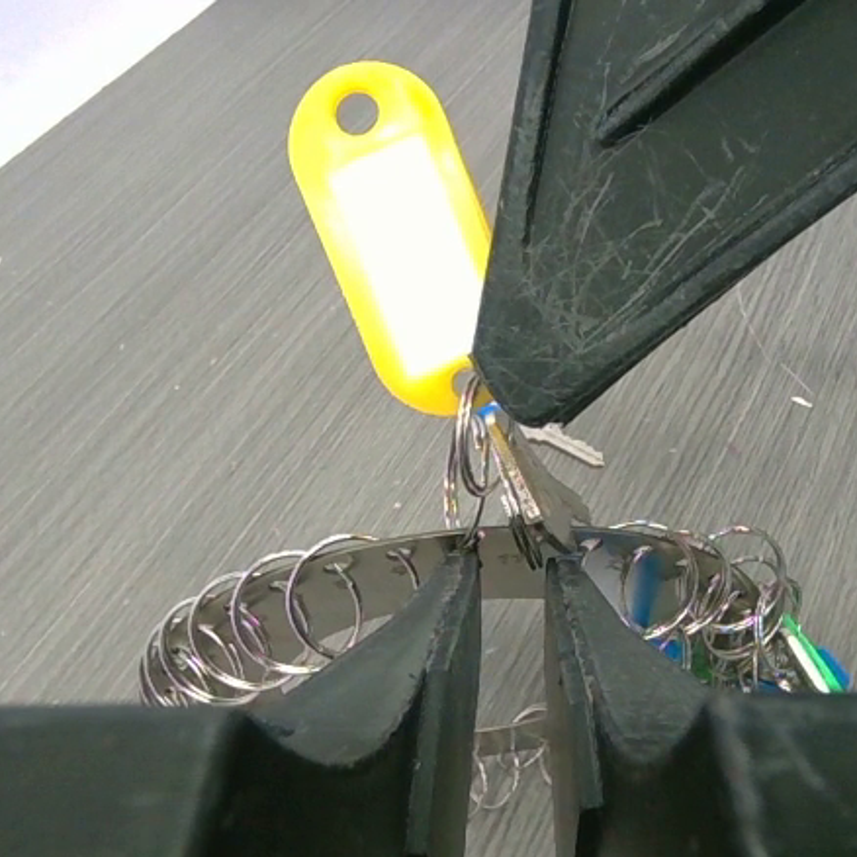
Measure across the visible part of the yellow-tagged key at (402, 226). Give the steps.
Real size ≈ 4.3 cm
Edges: (338, 68), (461, 369)
Apparent size = √((461 - 338)² + (369 - 68)²) = 325 px
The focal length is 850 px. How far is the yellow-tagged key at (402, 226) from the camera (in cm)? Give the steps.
Distance from the camera = focal length × real size / apparent size = 850 × 4.3 / 325 = 11.2 cm
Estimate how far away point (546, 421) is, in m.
0.11
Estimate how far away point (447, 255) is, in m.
0.11
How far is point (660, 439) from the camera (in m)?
0.33
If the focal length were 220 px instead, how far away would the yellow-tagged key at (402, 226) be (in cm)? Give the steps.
Distance from the camera = focal length × real size / apparent size = 220 × 4.3 / 325 = 2.9 cm
